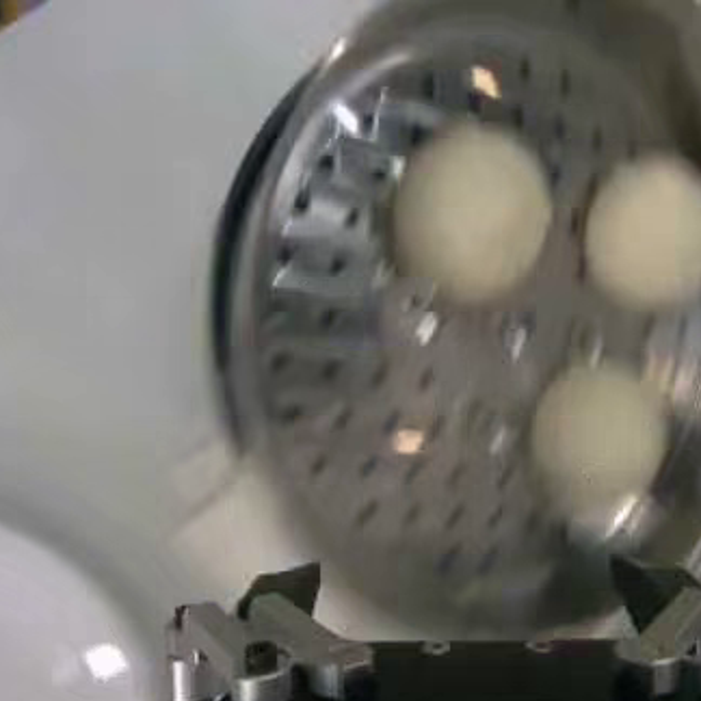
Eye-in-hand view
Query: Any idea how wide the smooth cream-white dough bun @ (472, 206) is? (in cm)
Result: 7.0 cm
